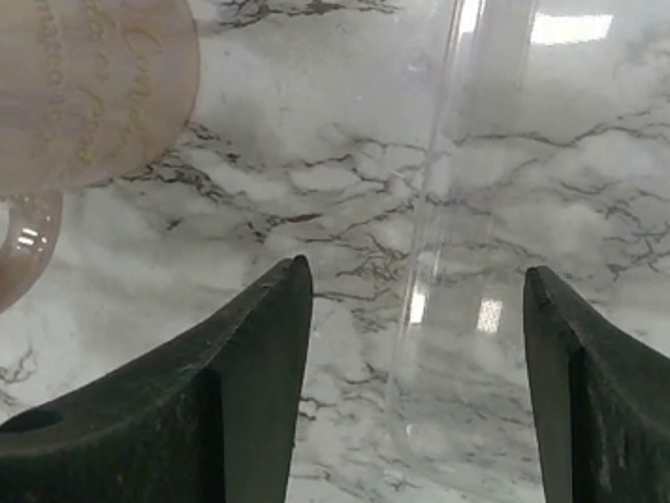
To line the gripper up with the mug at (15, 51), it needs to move 93 millimeters to the left.
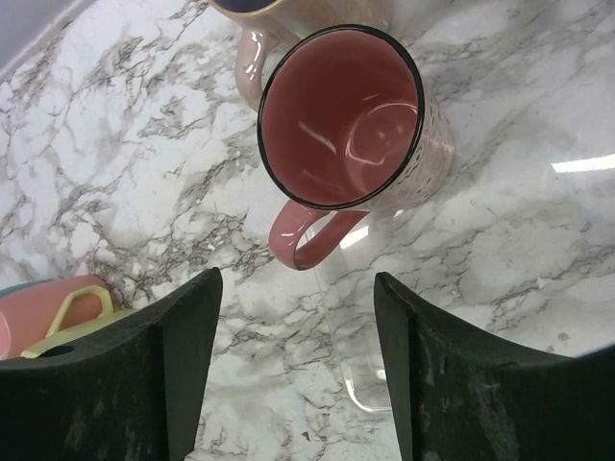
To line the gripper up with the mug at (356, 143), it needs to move 41 millimeters to the right.
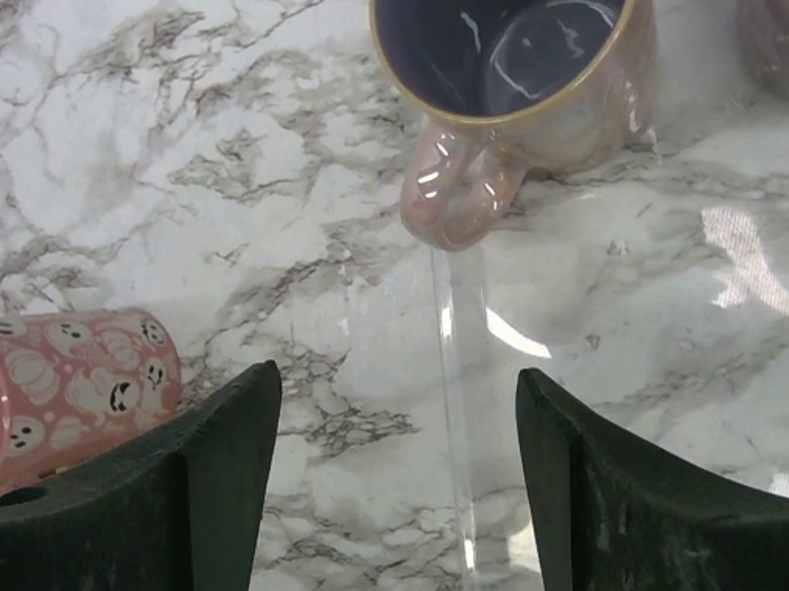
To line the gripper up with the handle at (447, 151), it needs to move 16 millimeters to the right.
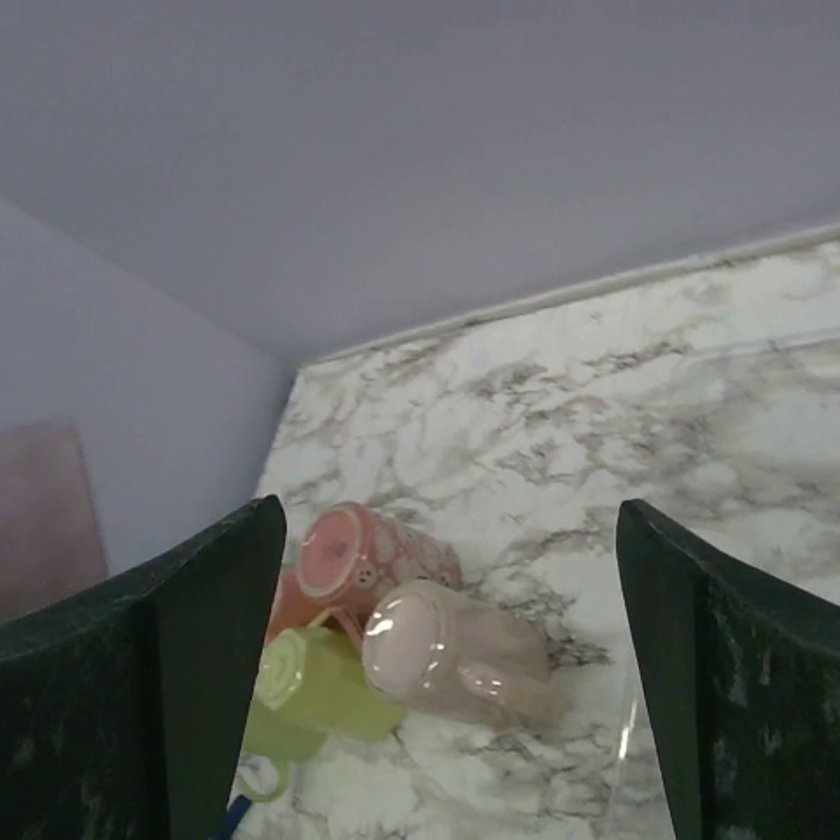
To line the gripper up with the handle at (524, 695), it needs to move 41 millimeters to the right.
